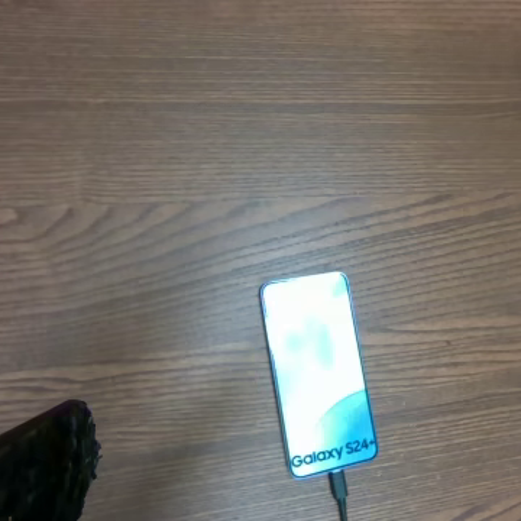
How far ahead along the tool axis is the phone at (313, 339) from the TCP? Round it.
That'd be 25 cm.
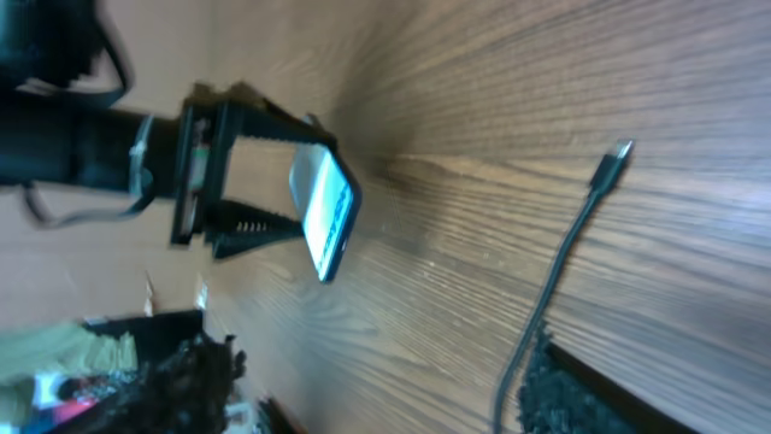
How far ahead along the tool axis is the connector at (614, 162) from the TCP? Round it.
That'd be 12 cm.
